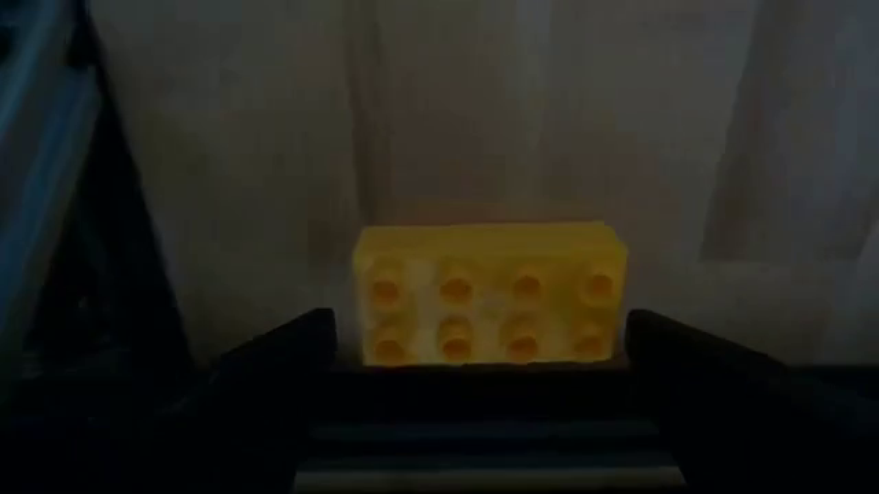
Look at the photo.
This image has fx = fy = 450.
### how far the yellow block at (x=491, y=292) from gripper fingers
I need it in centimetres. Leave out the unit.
1

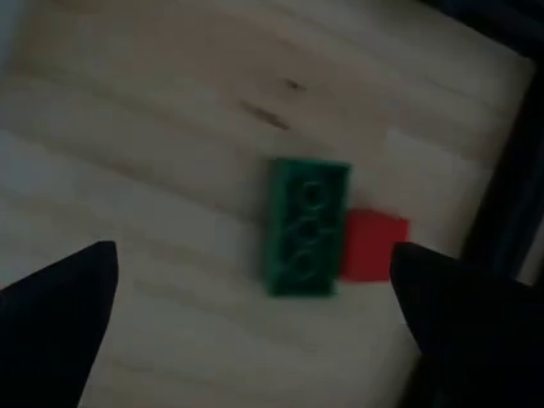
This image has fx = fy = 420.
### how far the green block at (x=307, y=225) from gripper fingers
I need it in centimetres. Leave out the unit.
9

